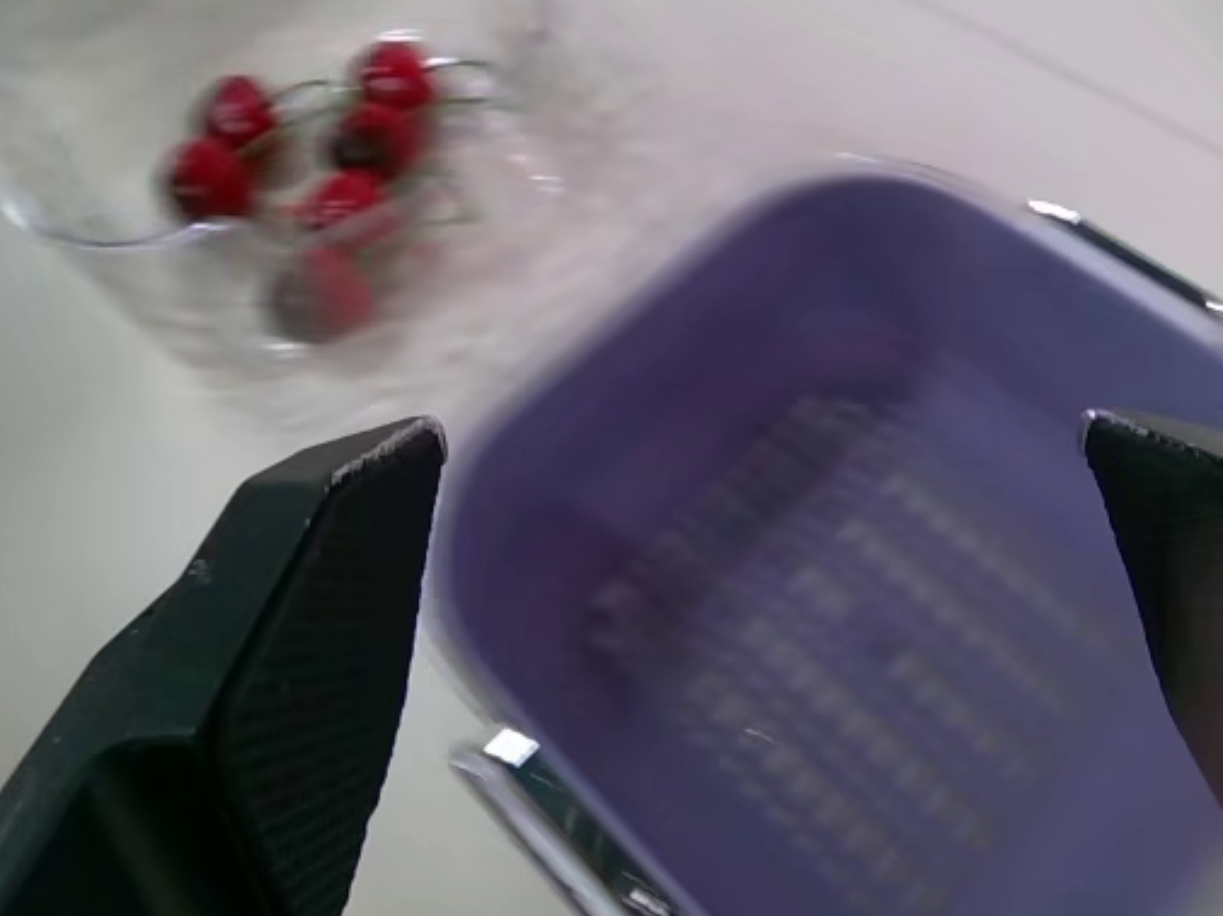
> The red cherry seen at (393, 76): how wide? Give it in centimeters. Format: JSON
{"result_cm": 2.6}
